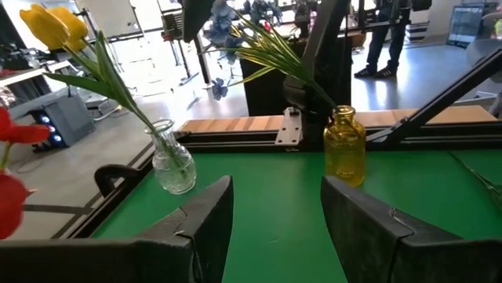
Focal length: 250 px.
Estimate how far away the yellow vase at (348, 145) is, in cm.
36.0
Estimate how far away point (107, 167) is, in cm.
52.1
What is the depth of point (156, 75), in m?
4.78
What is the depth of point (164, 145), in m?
0.44
